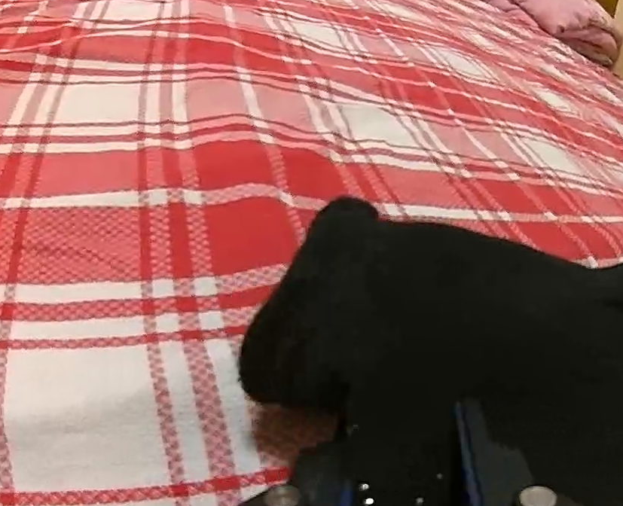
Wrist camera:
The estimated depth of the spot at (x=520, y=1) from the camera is 43 inches.
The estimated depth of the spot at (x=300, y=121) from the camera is 10 inches.
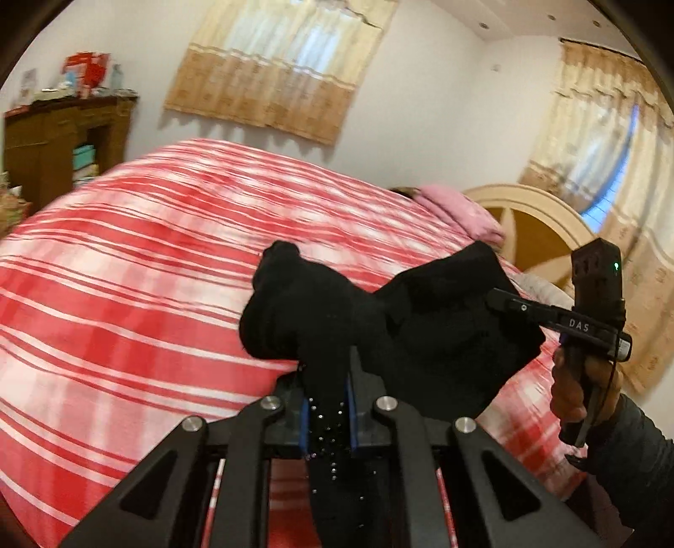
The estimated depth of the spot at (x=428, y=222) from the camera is 45 inches.
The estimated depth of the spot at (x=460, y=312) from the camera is 8 inches.
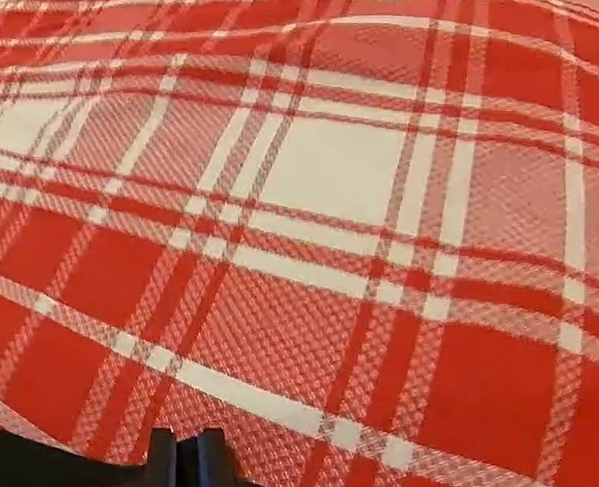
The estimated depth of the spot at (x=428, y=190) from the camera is 6 inches.
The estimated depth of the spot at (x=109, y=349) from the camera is 5 inches.
